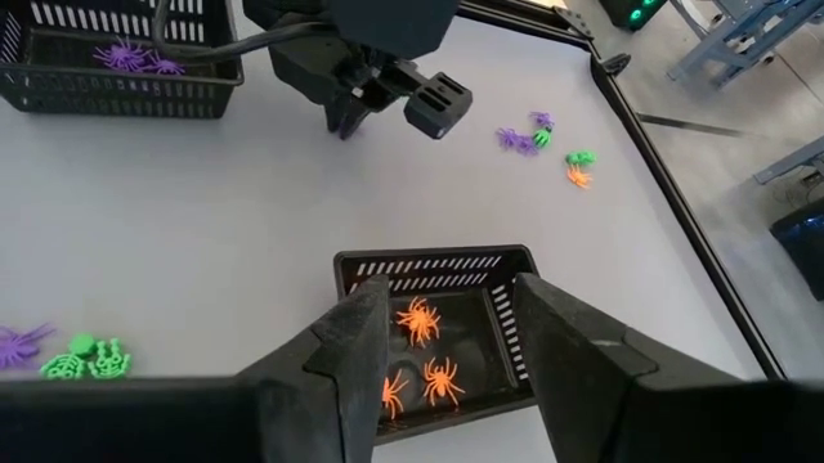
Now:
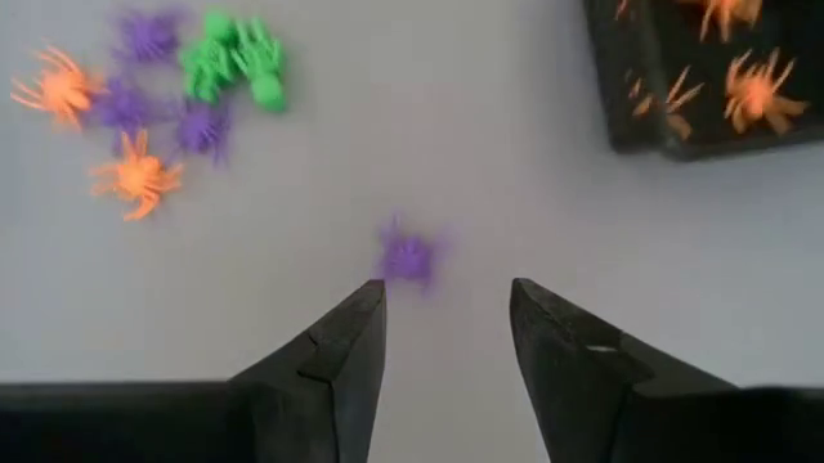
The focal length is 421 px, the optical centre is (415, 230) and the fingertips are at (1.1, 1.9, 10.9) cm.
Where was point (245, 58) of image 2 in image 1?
[99, 368]
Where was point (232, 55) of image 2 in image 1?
[88, 366]
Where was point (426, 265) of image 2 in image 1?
out of view
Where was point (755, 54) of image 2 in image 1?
[438, 360]
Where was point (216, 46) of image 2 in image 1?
[76, 360]
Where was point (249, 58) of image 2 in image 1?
[102, 369]
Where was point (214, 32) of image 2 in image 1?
[77, 350]
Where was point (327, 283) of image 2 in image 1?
out of view
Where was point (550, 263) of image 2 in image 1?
out of view
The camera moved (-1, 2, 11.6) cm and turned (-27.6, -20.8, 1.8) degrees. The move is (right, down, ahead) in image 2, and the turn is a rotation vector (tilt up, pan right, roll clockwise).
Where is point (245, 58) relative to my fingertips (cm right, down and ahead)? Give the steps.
Same point in image 1: (99, 368)
Lens distortion: small
Without the rotation = (99, 368) rotated by (27.6, 20.8, -1.8) degrees = (302, 159)
Disparity in y = 159 − 58 = 101 px
Pixels from centre = 159 − 230 = -71 px
Depth = (focal length × move down − pixels from centre × move ahead) ÷ disparity = (421 × 2 − (-71) × 11.6) ÷ 101 = (842 − (-823.6)) ÷ 101 = 1665.6 ÷ 101 = 16.5 cm
Right of the camera = (x − centre x) × depth ÷ focal length = (245 − 415) × 16.5 ÷ 421 = -6.7 cm
Down from the camera = (y − centre y) × depth ÷ focal length = (58 − 230) × 16.5 ÷ 421 = -6.7 cm
Offset = (right, down, depth) − fingertips = (-6.7, -6.7, 16.5) − (1.1, 1.9, 10.9) = (-7.8, -8.6, 5.6) cm
Would the fingertips close on that exact spot? no
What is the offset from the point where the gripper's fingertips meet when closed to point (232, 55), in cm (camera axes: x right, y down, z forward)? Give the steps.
Same point in image 1: (88, 366)
Lens distortion: small
Without the rotation = (88, 366) rotated by (27.6, 20.8, -1.8) degrees = (294, 157)
Disparity in y = 157 − 55 = 102 px
Pixels from centre = 157 − 230 = -73 px
Depth = (focal length × move down − pixels from centre × move ahead) ÷ disparity = (421 × 2 − (-73) × 11.6) ÷ 102 = (842 − (-846.8)) ÷ 102 = 1688.8 ÷ 102 = 16.6 cm
Right of the camera = (x − centre x) × depth ÷ focal length = (232 − 415) × 16.6 ÷ 421 = -7.2 cm
Down from the camera = (y − centre y) × depth ÷ focal length = (55 − 230) × 16.6 ÷ 421 = -6.9 cm
Offset = (right, down, depth) − fingertips = (-7.2, -6.9, 16.6) − (1.1, 1.9, 10.9) = (-8.3, -8.8, 5.7) cm
Would the fingertips close on that exact spot? no
